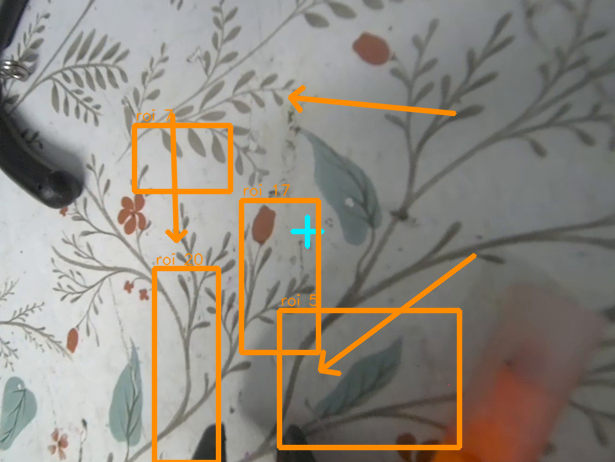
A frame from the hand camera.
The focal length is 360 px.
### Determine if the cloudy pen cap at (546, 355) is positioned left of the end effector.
no

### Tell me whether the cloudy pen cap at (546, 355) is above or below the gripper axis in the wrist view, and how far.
up by 3.7 cm

